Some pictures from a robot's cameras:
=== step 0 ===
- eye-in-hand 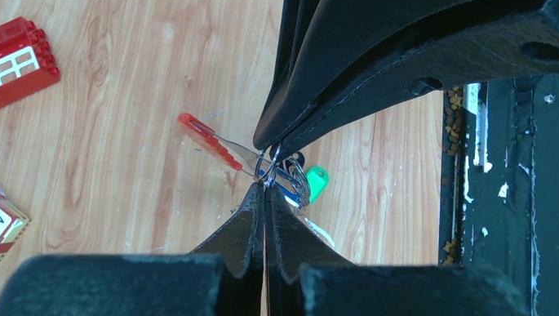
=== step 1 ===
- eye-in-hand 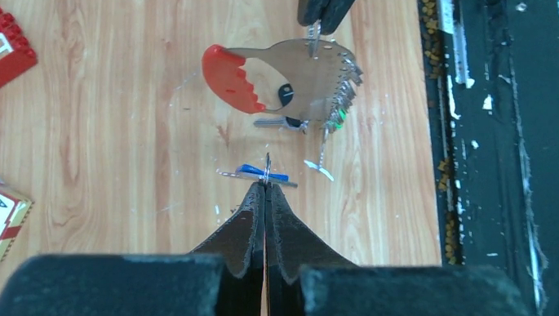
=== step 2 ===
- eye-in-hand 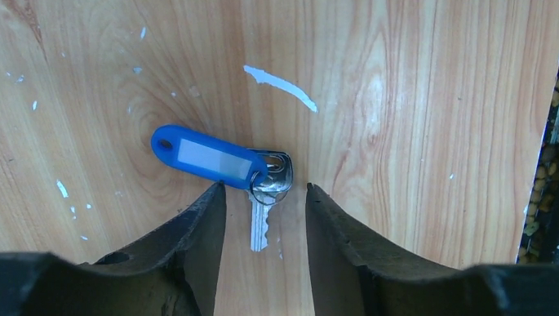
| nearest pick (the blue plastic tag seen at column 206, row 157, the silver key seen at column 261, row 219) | blue plastic tag |
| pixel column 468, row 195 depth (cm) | 16 |
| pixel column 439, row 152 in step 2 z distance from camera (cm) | 15 |
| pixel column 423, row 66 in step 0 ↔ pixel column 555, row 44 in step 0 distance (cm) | 3 |
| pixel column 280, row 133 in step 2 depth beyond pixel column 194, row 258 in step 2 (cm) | 7 |
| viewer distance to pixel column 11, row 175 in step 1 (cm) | 35 |
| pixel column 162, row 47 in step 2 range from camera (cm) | 13 |
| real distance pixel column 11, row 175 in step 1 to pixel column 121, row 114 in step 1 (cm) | 13 |
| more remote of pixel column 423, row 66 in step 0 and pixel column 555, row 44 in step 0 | pixel column 423, row 66 in step 0 |
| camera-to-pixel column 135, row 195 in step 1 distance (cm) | 35 |
